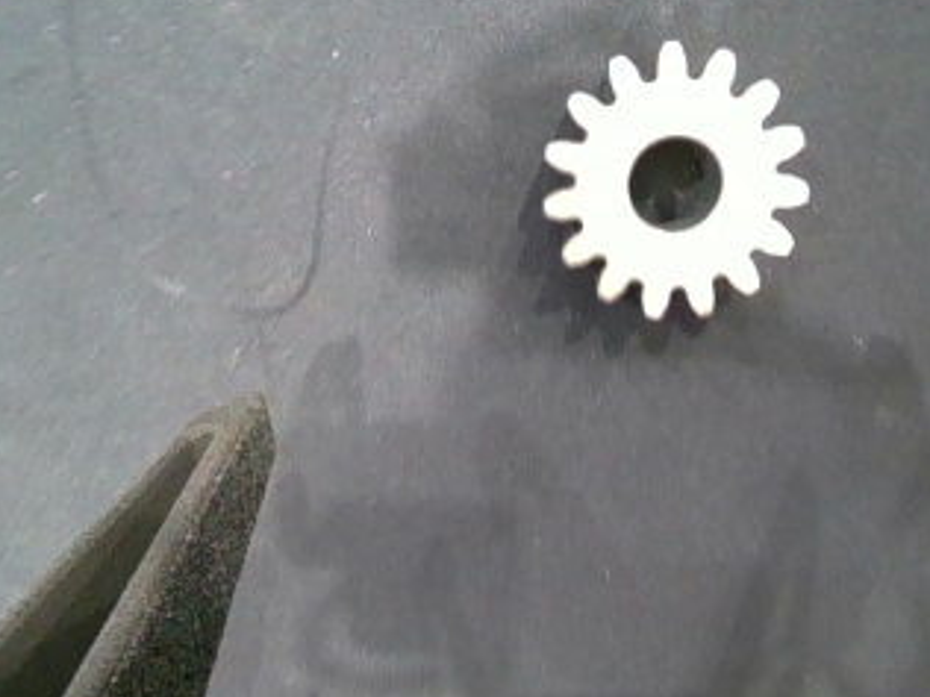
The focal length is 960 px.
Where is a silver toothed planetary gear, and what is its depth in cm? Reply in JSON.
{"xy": [675, 198], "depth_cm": 17.6}
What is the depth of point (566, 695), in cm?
21.0
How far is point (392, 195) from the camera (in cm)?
17.6
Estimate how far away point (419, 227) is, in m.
0.18
